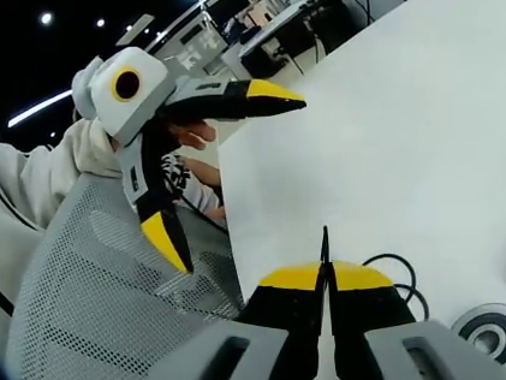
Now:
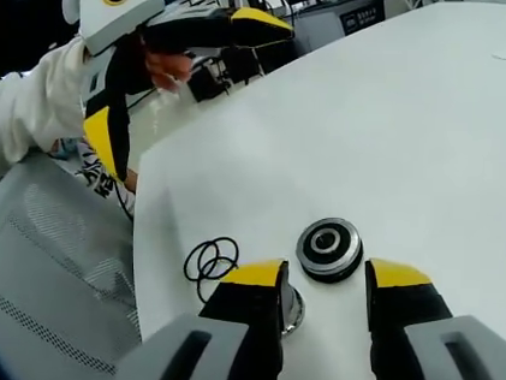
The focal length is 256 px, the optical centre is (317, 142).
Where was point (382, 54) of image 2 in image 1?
[479, 5]
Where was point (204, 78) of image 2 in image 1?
[259, 58]
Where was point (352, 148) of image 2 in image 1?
out of view
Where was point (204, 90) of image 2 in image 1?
[261, 69]
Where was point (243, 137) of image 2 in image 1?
[355, 113]
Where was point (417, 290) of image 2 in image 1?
on the gripper
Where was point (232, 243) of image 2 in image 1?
[397, 261]
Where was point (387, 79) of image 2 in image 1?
[504, 32]
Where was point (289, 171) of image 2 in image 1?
[444, 152]
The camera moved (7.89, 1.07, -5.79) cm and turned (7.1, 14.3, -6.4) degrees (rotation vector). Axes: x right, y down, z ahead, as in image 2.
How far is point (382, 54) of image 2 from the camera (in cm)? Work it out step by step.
Match in image 1: (479, 5)
Lens distortion: too large to triangulate
Depth: about 47.2 cm
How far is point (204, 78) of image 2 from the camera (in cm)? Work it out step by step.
Match in image 1: (259, 58)
Lens distortion: too large to triangulate
Depth: about 329.6 cm
